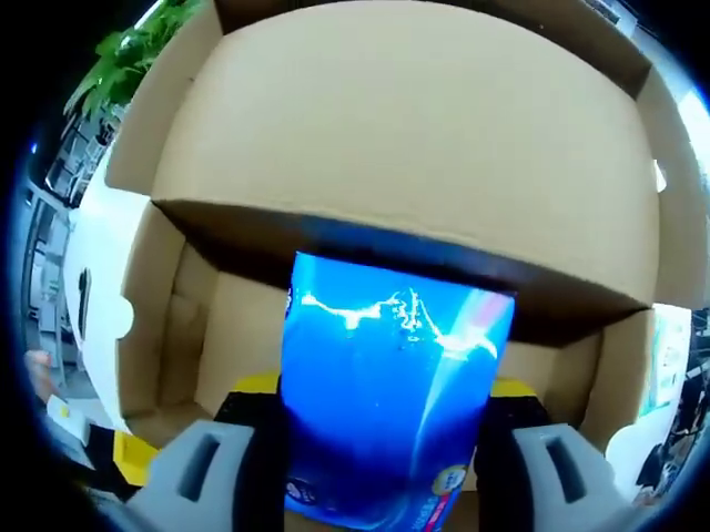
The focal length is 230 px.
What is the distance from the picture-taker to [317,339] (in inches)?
3.13

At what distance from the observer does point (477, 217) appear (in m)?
0.063

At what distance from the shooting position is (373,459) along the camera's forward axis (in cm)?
7.2

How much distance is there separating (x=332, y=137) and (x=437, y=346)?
80mm

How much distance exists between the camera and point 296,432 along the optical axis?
0.243 ft

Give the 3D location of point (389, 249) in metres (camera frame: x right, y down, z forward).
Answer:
(0.005, -0.007, 0.079)

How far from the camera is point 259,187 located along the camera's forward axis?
73mm

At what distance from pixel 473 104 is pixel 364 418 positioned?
0.120 meters

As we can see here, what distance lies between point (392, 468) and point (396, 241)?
9.1 cm

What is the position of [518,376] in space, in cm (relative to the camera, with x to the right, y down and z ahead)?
(10.2, 7.5, 13.0)

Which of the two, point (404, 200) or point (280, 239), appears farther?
point (280, 239)

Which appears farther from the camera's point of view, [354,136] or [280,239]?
[280,239]

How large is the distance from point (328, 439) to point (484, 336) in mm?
73

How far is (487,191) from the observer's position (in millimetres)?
62

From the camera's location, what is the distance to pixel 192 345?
0.140 metres

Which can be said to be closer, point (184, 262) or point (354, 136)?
point (354, 136)

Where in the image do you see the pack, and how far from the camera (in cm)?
[388, 399], 7.5 cm

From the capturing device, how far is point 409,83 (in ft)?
0.206
